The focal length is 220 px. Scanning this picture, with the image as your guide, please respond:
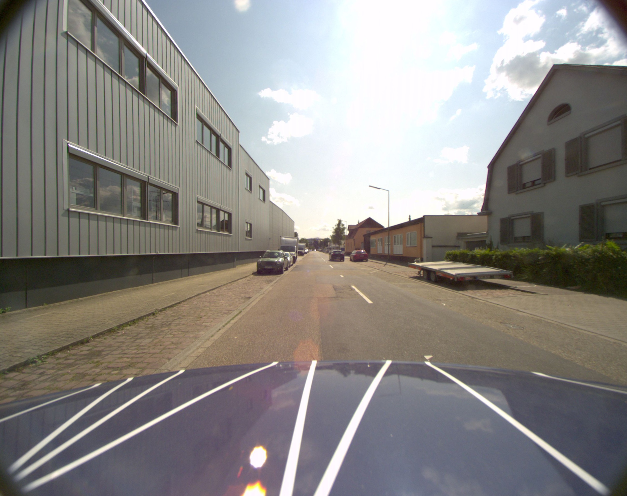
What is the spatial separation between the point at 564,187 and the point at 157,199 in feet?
63.2

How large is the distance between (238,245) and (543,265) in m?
17.5

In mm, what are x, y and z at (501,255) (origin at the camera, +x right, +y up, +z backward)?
(11998, -319, -14140)

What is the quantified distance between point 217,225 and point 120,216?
595 centimetres

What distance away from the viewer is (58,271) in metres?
5.96

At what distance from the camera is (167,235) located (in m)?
9.82

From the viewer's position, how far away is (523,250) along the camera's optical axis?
12.8 meters

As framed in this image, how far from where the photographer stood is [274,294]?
852cm

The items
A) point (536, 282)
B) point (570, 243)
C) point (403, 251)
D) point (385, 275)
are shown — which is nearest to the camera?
point (536, 282)

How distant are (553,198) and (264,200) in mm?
25287

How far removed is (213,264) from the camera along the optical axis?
1406 cm

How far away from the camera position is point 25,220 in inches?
205

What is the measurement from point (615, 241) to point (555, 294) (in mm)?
3792

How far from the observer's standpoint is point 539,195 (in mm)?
11952

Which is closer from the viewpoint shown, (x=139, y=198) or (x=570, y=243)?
(x=139, y=198)

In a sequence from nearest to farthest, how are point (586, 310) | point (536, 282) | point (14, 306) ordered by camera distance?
point (14, 306)
point (586, 310)
point (536, 282)

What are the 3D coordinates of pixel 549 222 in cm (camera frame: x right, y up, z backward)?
(1200, 141, -1125)

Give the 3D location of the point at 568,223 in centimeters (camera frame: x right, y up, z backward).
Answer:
(1199, 126, -1042)

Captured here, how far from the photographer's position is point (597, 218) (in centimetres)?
932

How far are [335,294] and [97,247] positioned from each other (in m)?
8.29

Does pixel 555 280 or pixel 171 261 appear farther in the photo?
pixel 171 261

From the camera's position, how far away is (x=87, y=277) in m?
6.70

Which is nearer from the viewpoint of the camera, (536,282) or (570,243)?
(536,282)
